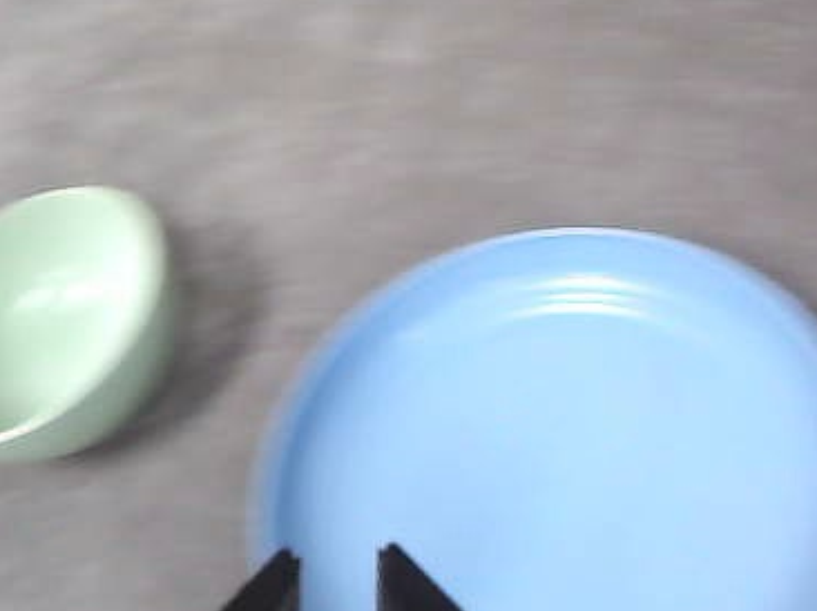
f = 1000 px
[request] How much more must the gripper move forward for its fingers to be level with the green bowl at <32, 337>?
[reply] 367 millimetres
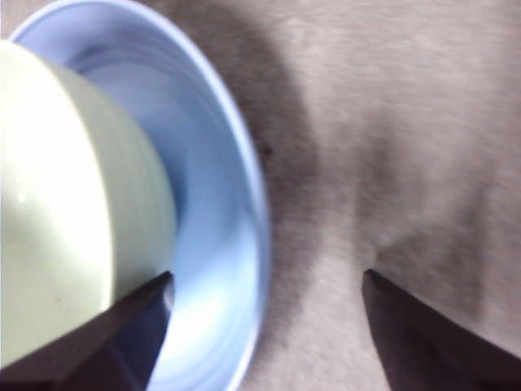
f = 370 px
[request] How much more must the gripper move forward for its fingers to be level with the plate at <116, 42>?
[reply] 78 millimetres
